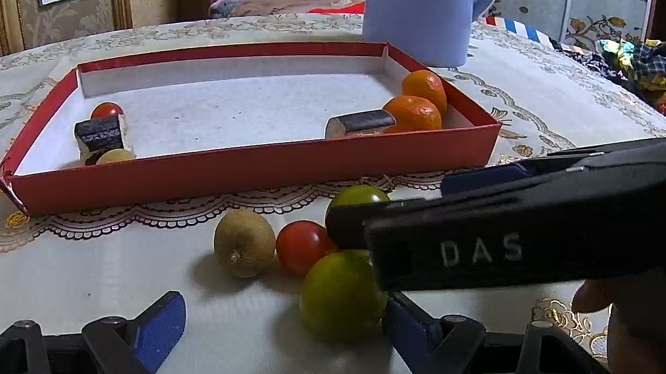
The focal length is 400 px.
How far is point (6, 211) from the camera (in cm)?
21.0
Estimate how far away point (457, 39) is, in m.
0.447
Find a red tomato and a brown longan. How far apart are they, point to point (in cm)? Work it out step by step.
Red tomato: at (301, 246), depth ≈ 17.2 cm
Brown longan: at (244, 243), depth ≈ 16.7 cm
Gap across the image ≈ 2.4 cm
Depth gap = 17.2 - 16.7 = 0.5 cm
Straight-line distance = √(gap across the image² + depth gap²) = √(2.4² + 0.5²) = 2.5 cm
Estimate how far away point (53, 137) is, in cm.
26.6
